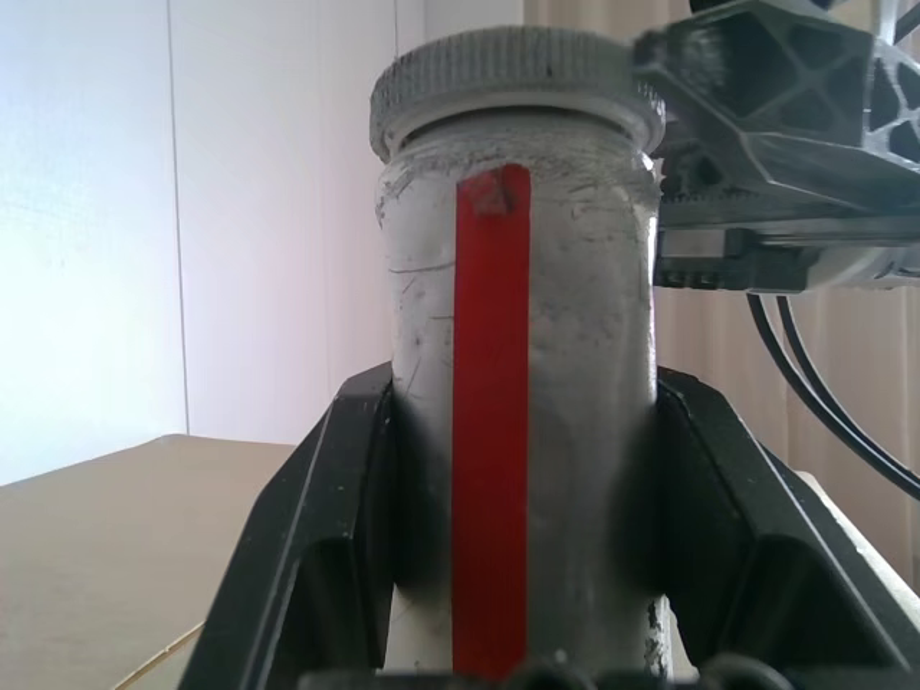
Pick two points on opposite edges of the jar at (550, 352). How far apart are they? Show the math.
Real size ≈ 3.4 cm
Edges: (392, 354), (652, 351)
Size in the image = sqrt((652 - 392)^2 + (354 - 351)^2) = 260 px
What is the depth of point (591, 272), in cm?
6.9
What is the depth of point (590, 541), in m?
0.07
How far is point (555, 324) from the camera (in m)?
0.07
